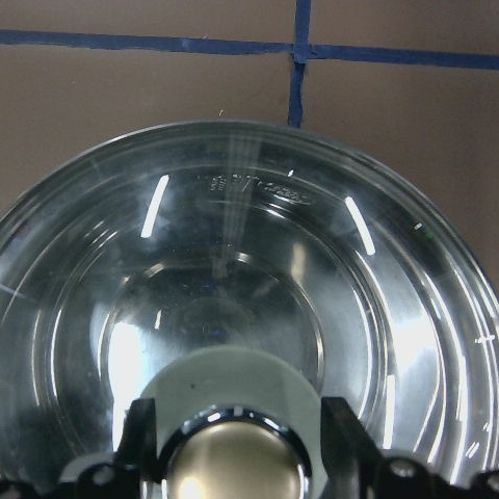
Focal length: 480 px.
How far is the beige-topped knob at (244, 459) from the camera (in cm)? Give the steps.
Real size: about 3.7 cm
Edge pixels: (173, 459), (298, 459)
Apparent size = 298 - 173 = 125 px
Distance from the camera = focal length * real size / apparent size = 480 * 3.7 / 125 = 14.2 cm
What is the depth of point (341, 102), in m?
0.330
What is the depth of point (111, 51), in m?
0.328
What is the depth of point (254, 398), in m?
0.159
